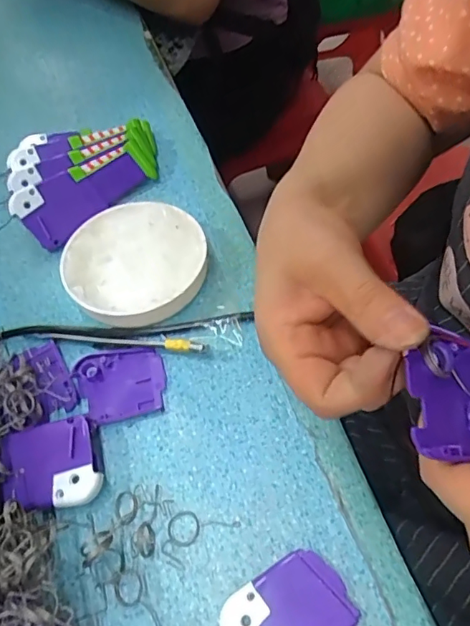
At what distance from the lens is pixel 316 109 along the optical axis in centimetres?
94.7

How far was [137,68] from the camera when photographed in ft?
1.818

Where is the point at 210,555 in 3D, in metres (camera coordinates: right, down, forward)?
(-0.014, 0.137, 0.286)

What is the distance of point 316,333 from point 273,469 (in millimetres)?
117

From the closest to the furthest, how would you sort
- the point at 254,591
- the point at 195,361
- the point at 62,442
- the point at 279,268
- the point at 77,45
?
the point at 279,268, the point at 254,591, the point at 62,442, the point at 195,361, the point at 77,45

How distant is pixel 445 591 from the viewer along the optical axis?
0.340 metres

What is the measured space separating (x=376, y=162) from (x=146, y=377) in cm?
20.7

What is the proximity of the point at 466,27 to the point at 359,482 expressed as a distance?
0.879 ft

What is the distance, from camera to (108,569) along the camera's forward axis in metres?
0.284

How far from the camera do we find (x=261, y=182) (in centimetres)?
138.2

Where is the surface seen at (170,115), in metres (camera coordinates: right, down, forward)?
(-0.064, -0.196, 0.500)

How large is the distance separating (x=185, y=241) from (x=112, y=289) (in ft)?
0.214

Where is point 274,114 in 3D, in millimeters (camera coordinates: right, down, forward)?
(67, -343, 870)

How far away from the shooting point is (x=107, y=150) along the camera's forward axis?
43.6cm

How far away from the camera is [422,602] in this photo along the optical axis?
26.4 cm

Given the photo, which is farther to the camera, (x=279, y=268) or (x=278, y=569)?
(x=278, y=569)

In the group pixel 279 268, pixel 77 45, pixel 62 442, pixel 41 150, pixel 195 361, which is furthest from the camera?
pixel 77 45

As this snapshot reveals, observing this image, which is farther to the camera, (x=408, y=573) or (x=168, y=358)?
(x=168, y=358)

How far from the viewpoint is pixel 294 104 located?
892mm

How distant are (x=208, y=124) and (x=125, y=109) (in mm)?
287

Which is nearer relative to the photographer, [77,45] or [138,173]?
[138,173]

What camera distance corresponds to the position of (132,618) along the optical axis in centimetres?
27.2

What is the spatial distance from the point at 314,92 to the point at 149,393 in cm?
76.4
